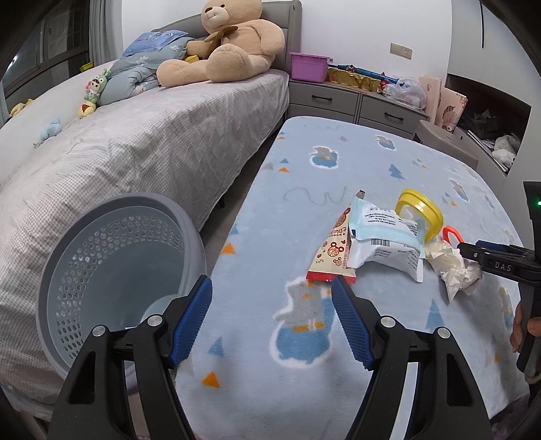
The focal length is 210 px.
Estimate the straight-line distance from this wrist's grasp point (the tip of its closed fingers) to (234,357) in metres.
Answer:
0.08

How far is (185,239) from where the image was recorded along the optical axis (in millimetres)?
192

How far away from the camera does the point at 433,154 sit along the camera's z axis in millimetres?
443

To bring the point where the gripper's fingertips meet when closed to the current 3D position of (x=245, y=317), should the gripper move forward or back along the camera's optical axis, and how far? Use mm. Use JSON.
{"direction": "forward", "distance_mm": 41}

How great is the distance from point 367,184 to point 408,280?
0.569 ft

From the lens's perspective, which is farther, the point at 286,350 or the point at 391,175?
the point at 391,175

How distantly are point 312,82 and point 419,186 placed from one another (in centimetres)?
110.6

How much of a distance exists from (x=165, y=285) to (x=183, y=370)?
0.27 metres

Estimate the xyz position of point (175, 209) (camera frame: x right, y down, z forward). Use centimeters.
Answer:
(-11.1, -2.5, 22.1)

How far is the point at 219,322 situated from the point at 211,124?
598 mm

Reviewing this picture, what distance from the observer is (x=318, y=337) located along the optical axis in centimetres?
15.9

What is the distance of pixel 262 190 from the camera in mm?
288

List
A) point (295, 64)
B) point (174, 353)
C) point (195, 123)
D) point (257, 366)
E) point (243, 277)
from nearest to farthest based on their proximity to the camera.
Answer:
1. point (174, 353)
2. point (257, 366)
3. point (243, 277)
4. point (195, 123)
5. point (295, 64)

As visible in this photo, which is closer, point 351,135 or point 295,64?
point 351,135

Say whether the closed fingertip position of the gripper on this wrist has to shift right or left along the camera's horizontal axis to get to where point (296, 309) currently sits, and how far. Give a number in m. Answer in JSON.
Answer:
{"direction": "right", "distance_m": 0.022}

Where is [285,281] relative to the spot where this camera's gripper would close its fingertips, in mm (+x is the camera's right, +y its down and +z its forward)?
(14, 14, 67)

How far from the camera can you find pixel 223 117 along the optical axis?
24.35 inches

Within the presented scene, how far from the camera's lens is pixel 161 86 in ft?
3.07

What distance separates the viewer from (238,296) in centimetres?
18.5

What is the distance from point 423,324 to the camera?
15.8 centimetres

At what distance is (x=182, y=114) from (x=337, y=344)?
584 mm

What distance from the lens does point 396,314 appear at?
0.554 feet

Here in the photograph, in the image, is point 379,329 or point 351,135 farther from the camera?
point 351,135

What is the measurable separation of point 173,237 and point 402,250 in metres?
0.28

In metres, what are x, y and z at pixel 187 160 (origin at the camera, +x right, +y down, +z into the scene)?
(-0.233, -0.196, 0.522)

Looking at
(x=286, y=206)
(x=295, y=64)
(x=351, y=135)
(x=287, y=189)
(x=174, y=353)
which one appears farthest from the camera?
(x=295, y=64)

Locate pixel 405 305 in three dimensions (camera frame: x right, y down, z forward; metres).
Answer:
(0.140, 0.077, 0.174)
